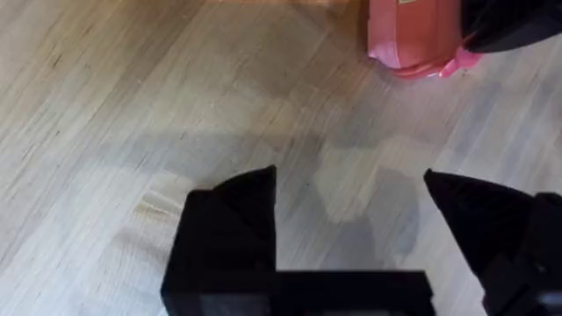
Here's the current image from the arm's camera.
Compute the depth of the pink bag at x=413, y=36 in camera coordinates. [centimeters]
Somewhere near 22.4 centimeters.
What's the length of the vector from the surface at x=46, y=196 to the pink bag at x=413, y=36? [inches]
Best guess: 10.8 inches.
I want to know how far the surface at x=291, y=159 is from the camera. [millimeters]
250 millimeters from the camera.
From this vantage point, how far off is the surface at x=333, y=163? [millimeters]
It's 256 millimeters away.
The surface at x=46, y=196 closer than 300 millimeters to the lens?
yep
